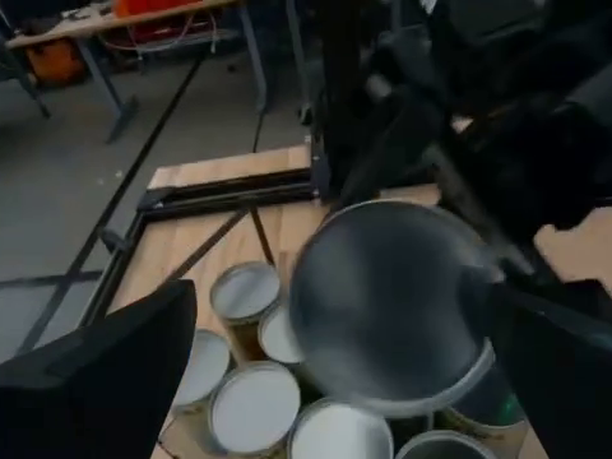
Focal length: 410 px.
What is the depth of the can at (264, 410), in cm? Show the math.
True size ≈ 6.3 cm
Endpoints: (210, 405), (297, 413)
Size in pixels = √((297 − 210)² + (413 − 405)²) = 87 px
Depth = focal length × true size / size in pixels = 410 × 6.3 / 87 = 29.7 cm
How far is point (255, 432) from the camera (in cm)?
27.4
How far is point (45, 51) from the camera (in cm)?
418.3
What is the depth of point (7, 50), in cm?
352.2
